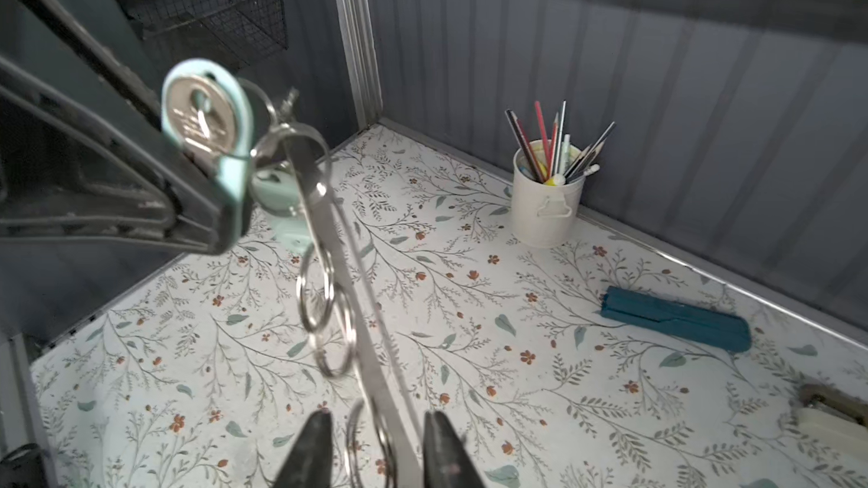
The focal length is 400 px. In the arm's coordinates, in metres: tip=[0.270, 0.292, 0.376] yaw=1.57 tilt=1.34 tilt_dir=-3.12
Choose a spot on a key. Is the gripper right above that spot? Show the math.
Key: at (206, 118)
Going straight down, the gripper lands: below the image
Error right in the image ≈ -0.030 m
Error up in the image ≈ 0.039 m
Image right, in the arm's axes = (cos(yaw), sin(yaw)) = (cos(1.57), sin(1.57)) = (0.001, 1.000)
Image up, in the arm's axes = (-sin(yaw), cos(yaw)) = (-1.000, 0.001)
Move = error right · image right + error up · image up = -0.030 · (0.001, 1.000) + 0.039 · (-1.000, 0.001) = (-0.039, -0.030) m
Target = tip + move = (0.270, 0.292) + (-0.039, -0.030) = (0.231, 0.262) m
Length of the move = √((-0.039)² + (-0.030)²) = 0.049 m
Lined up (within 0.02 m)? 0.049 ≥ 0.02, so no
